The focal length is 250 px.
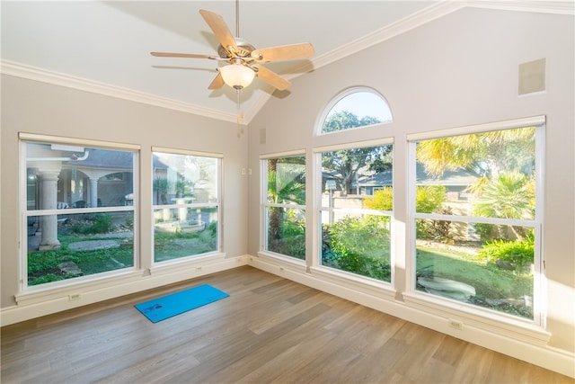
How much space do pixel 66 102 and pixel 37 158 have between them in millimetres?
798

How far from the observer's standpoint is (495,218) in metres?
2.51

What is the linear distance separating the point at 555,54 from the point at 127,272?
18.1 ft

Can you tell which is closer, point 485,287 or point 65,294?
point 485,287

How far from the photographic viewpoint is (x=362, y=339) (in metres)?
2.64

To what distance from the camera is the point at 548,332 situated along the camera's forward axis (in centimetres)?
222

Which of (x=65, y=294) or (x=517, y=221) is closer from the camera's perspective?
(x=517, y=221)

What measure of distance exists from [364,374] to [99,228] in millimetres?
3827

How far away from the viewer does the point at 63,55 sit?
2.99 m

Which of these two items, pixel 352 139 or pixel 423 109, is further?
pixel 352 139

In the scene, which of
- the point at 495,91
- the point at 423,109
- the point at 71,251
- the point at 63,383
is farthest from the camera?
the point at 71,251

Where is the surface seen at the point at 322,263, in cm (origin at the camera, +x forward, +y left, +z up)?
(404, -56, -113)

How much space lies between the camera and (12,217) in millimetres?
2955

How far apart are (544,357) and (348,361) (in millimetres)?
1704

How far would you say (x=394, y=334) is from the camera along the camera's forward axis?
2738 mm

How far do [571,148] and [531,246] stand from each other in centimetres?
91

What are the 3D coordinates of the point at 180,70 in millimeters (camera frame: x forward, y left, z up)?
(3709, 1570, 1773)

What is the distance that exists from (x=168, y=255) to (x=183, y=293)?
0.83 meters

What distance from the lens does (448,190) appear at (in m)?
2.80

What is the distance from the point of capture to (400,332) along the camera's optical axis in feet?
9.09

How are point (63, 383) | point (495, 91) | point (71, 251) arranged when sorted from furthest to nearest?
point (71, 251)
point (495, 91)
point (63, 383)

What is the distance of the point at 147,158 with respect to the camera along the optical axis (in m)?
3.95

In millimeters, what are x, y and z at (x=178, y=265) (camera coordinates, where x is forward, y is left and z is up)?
(4285, 1844, -1244)
